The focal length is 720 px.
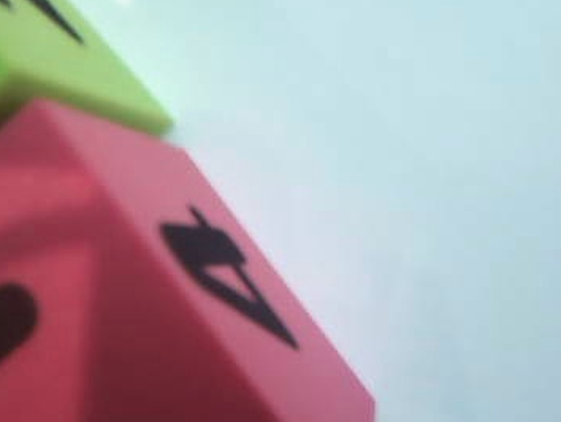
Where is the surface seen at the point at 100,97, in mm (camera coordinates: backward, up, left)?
(-88, 14, 22)

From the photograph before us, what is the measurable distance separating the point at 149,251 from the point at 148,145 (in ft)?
0.106

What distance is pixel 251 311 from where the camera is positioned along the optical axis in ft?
0.275

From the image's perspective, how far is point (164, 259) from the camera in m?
0.069

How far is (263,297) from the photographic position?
9.4 centimetres

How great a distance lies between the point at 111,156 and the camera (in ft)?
0.256

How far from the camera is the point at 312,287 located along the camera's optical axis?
11.3 cm

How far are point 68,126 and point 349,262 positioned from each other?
0.176 ft

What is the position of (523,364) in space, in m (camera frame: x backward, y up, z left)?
(-0.107, -0.022, -0.035)

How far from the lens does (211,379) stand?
67 mm

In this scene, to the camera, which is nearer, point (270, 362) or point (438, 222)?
point (270, 362)

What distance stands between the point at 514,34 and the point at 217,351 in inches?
2.65

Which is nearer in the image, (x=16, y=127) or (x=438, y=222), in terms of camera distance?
(x=16, y=127)

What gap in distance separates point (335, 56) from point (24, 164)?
5.7cm

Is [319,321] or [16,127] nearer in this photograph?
[16,127]

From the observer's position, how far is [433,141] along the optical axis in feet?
0.359

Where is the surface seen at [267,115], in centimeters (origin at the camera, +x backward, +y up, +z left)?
(-11.4, 1.5, 0.2)

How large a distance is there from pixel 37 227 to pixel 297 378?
3.3 cm

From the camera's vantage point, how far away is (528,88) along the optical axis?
107 mm

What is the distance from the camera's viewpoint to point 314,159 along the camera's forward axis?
0.113 meters
